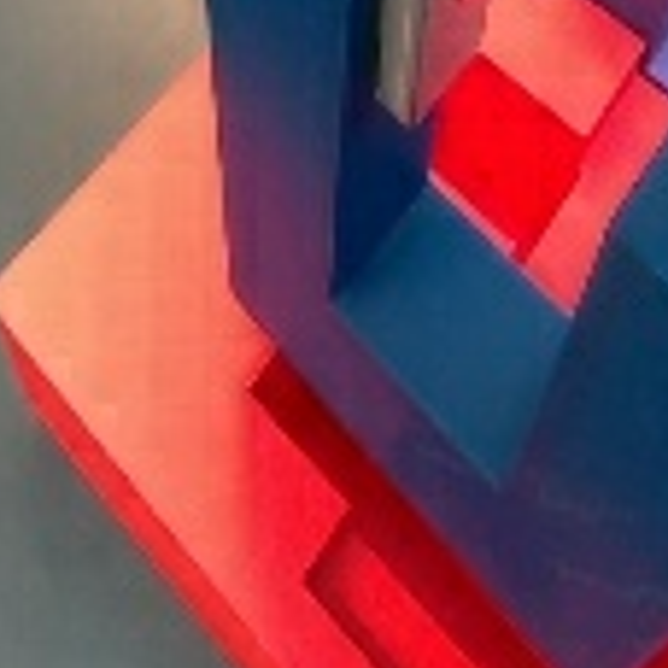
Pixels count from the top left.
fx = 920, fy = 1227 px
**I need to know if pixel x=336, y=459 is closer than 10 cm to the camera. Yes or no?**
No

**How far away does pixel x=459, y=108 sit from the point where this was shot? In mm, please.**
279 mm

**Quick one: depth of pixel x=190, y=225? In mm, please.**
235 mm

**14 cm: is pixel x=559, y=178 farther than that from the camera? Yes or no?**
Yes

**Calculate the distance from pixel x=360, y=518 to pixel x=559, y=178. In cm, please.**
9.3 cm

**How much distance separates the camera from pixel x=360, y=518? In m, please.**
0.246 m

